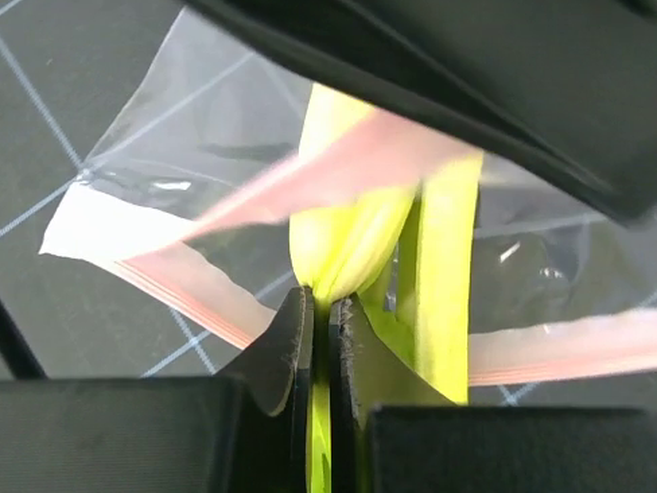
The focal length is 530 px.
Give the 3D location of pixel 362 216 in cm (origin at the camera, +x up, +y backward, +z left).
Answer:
(0.8, -13.5, -0.9)

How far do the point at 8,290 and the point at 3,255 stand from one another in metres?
0.02

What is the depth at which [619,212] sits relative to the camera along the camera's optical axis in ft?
0.26

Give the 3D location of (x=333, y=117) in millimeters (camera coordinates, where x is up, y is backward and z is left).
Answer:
(33, -135, -1)

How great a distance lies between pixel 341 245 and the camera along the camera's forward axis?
0.14 m

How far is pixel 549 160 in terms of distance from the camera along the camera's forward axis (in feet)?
0.24

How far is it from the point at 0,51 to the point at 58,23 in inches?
1.37

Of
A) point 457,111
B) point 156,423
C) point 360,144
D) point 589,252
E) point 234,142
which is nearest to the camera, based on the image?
point 156,423

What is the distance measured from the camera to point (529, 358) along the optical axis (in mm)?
246

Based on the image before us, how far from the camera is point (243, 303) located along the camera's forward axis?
25.6 cm

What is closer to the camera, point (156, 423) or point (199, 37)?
point (156, 423)

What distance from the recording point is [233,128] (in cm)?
27.0

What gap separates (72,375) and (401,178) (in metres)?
0.21

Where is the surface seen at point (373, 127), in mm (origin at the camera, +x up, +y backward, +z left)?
(30, -133, -11)

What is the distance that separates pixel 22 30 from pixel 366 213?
0.25 m

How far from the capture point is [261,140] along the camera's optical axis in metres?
0.27

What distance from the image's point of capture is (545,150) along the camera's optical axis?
0.233 feet

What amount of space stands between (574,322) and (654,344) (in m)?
0.04

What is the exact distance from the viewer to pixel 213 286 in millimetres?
257

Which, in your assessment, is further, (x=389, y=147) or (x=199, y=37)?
(x=199, y=37)

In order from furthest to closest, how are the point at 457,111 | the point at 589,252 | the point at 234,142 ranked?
the point at 234,142 > the point at 589,252 > the point at 457,111

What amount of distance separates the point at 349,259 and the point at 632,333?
17.9 cm

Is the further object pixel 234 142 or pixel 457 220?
pixel 234 142
